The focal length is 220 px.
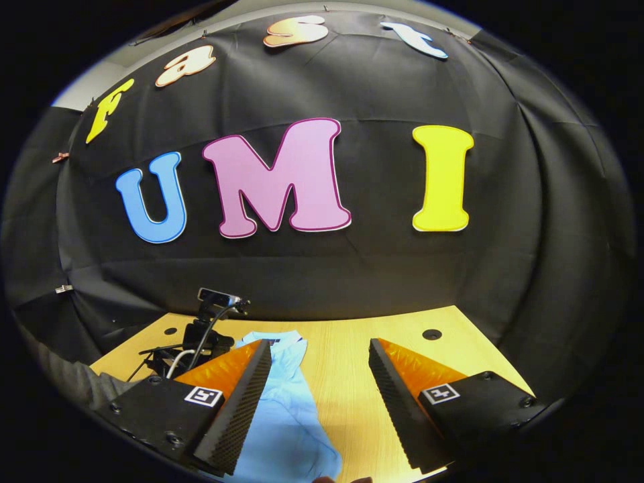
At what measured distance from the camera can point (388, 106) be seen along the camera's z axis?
396mm

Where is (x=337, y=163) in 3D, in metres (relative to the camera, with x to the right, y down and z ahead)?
(0.035, -0.200, 0.455)

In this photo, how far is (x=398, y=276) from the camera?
55.9cm

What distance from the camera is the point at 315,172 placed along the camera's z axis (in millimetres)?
462

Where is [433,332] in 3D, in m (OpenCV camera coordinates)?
(0.304, 0.276, 0.477)

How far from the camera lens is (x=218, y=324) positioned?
62.8cm

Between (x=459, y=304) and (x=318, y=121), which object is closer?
(x=318, y=121)

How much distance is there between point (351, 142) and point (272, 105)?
0.219 metres

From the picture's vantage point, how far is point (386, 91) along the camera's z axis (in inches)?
15.20

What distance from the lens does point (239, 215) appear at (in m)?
0.502

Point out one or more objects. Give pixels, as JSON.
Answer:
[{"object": "person", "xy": [82, 386]}, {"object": "shirt", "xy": [283, 415]}]

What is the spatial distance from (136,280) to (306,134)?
83.3 centimetres

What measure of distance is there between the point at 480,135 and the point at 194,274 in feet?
3.176

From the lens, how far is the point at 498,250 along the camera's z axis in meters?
0.517

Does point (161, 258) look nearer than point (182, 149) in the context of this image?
No

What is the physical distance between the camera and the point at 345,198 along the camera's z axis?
19.08 inches

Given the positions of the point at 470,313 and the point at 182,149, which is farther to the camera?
the point at 470,313

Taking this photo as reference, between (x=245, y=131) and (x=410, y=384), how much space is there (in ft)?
1.858
